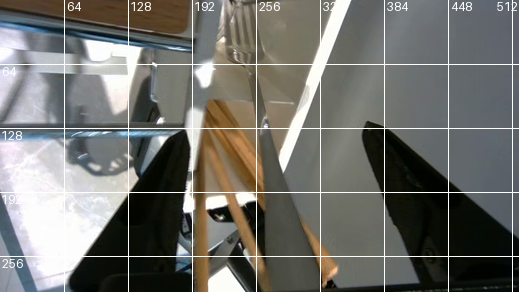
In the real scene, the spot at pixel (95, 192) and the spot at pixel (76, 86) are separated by 0.34m, point to point.
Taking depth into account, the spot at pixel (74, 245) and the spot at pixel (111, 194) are 0.24m apart.
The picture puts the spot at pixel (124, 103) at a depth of 0.71m.
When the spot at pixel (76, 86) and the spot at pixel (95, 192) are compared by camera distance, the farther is the spot at pixel (95, 192).
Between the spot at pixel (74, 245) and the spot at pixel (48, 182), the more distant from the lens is the spot at pixel (74, 245).
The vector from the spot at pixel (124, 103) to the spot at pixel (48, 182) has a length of 0.32m.
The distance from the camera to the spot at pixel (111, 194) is 0.83m.
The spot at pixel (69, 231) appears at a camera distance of 0.84m.
